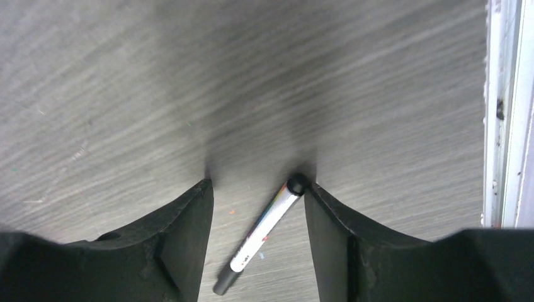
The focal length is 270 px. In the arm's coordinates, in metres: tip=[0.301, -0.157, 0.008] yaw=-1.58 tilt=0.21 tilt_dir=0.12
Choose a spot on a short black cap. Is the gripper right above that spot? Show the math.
Short black cap: at (299, 182)
Where the gripper would land: (258, 187)
Offset right in the picture ≈ 0.021 m
Offset up in the picture ≈ 0.011 m
Picture right, in the arm's axes = (cos(yaw), sin(yaw)) = (cos(-1.58), sin(-1.58)) = (-0.009, -1.000)
Picture up, in the arm's axes = (-sin(yaw), cos(yaw)) = (1.000, -0.009)
Move = offset right × picture right + offset up × picture up = 0.021 × (-0.009, -1.000) + 0.011 × (1.000, -0.009) = (0.011, -0.021) m
Goal = tip + move = (0.301, -0.157) + (0.011, -0.021) = (0.312, -0.178) m
Length of the move = √(0.011² + (-0.021)²) = 0.024 m
Lined up (within 0.02 m)? 0.024 ≥ 0.02, so no
